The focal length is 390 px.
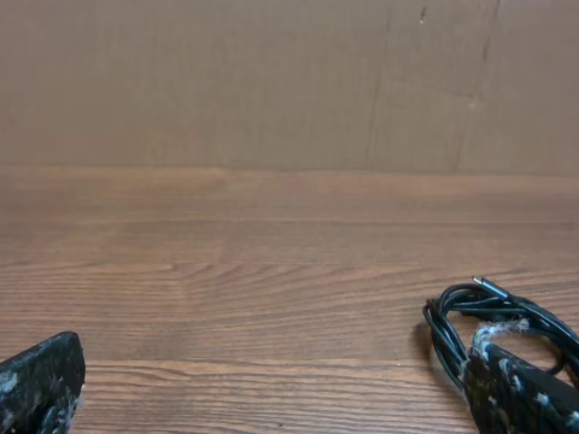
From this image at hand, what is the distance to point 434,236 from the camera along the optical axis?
45.7cm

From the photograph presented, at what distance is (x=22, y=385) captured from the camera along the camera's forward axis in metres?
0.07

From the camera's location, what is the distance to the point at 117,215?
1.564 ft

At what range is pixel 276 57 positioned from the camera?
533mm

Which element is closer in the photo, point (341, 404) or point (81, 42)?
point (341, 404)

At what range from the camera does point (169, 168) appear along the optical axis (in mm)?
601

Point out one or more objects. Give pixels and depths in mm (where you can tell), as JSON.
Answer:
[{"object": "cables", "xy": [550, 323]}, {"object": "brown cardboard wall", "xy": [253, 78], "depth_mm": 545}]

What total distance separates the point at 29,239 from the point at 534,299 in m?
0.52

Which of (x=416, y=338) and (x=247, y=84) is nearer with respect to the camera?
(x=416, y=338)

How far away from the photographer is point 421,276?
39.2 cm

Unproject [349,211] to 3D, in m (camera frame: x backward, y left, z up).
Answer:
(-0.502, -0.076, 0.007)

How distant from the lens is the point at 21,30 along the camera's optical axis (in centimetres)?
50.0

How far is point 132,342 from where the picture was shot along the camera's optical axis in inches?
12.11

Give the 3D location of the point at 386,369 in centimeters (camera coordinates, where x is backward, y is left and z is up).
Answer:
(-29.6, -7.3, -11.5)

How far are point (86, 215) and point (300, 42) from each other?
0.36 meters

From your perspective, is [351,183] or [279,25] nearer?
[279,25]

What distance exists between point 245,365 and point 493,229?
0.35 m

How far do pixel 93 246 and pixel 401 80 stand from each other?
45.5 cm
